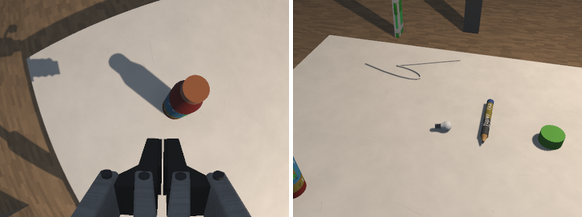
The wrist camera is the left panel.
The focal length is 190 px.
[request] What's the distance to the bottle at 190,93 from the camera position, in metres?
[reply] 0.19
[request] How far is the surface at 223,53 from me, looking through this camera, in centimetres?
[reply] 34
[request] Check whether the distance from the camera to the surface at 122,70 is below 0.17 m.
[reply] No
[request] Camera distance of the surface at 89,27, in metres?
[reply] 0.34
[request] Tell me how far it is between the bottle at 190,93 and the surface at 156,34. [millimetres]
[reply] 199
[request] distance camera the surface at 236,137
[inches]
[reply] 13
